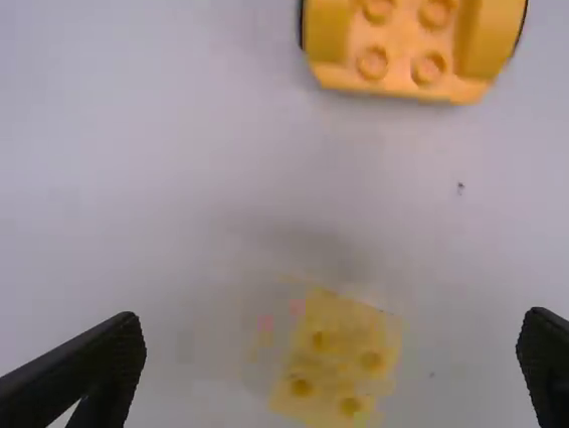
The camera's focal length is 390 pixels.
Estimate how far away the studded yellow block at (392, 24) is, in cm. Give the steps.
Physical size ≈ 5.6 cm
Edge pixels: (303, 24), (522, 24)
Size in the image = 522 - 303 = 219 px
Depth = focal length × physical size / size in the image = 390 × 5.6 / 219 = 10.0 cm
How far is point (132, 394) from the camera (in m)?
0.090
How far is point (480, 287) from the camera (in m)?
0.136
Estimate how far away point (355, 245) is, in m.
0.136
